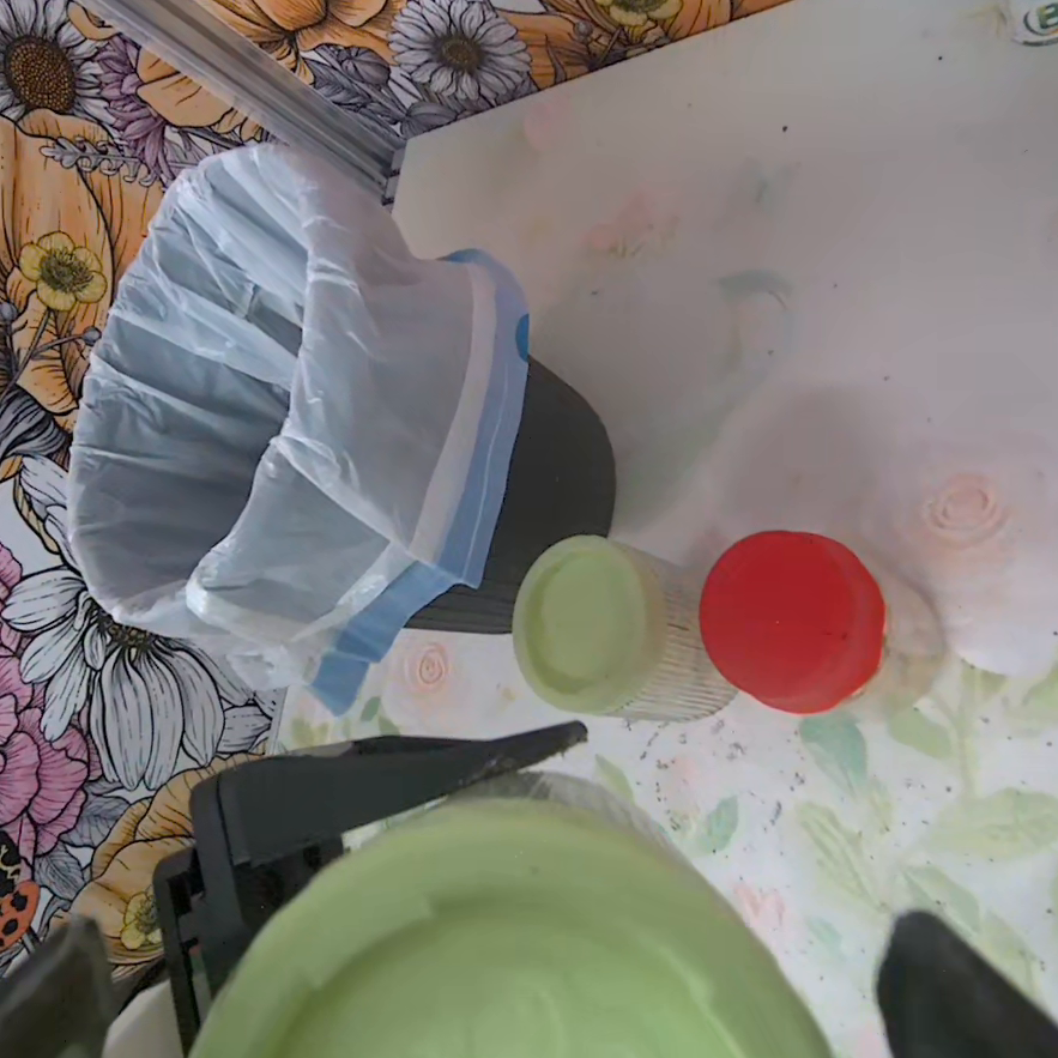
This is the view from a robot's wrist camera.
Pretend the robot grabs the red lid at pixel (796, 618) and brings it to the green lid at pixel (593, 623). Does the gripper carry it left or right in the frame? Format: JSON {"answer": "left"}
The gripper's maximum opening is 0.1 m. Is the red lid at pixel (796, 618) narrow enough to go between the fingers? Format: JSON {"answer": true}
